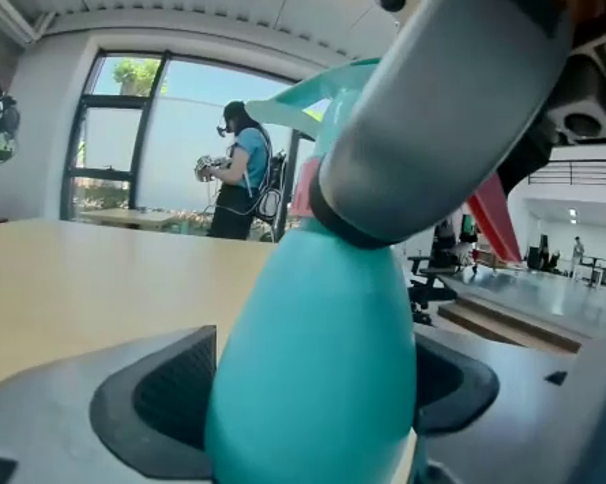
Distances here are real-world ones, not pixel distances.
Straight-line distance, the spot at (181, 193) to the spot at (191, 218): 29 centimeters.
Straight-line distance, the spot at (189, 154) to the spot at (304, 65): 161 centimeters.
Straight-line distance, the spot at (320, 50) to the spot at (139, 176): 244 centimeters.
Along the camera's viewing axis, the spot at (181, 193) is 201 centimeters out.
